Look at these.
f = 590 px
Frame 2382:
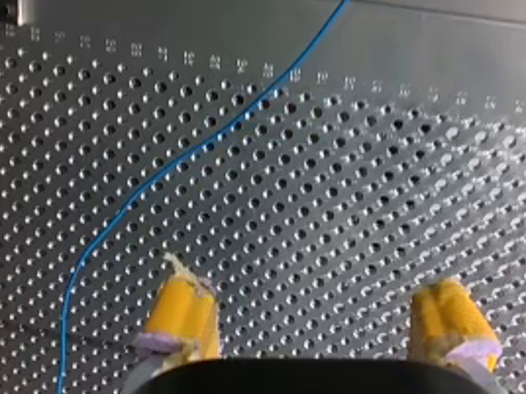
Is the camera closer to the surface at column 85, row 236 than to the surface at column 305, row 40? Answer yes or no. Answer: no
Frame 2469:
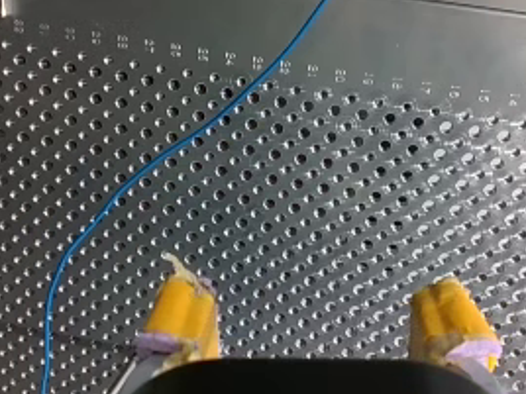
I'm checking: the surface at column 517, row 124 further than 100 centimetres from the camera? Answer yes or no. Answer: no
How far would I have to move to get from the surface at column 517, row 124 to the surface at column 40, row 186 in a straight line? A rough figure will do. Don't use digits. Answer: thirty-seven centimetres
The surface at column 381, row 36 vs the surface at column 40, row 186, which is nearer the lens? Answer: the surface at column 381, row 36
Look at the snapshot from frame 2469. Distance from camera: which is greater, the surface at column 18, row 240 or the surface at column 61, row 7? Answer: the surface at column 18, row 240
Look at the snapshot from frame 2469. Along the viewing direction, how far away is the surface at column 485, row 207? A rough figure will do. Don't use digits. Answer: forty-two centimetres
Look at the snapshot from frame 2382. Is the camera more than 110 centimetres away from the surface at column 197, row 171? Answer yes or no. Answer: no
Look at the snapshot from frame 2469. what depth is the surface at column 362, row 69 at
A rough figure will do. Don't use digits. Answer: forty-one centimetres
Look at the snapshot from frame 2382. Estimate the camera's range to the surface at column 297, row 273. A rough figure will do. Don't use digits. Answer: forty-eight centimetres
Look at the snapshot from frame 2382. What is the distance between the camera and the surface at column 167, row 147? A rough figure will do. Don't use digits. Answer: forty-seven centimetres
